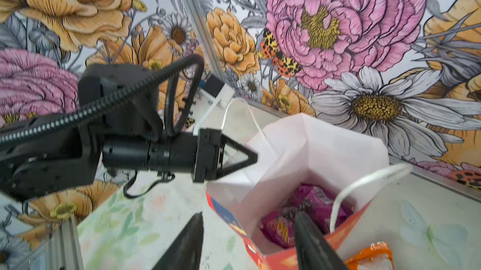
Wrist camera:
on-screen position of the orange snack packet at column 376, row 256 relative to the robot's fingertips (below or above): below
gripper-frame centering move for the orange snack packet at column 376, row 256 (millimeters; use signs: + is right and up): 234, -262
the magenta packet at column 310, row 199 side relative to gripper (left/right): right
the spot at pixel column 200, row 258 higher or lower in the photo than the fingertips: lower
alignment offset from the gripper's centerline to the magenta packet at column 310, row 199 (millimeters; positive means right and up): 134, -218
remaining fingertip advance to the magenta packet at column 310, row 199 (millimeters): 202
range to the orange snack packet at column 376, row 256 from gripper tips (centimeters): 37
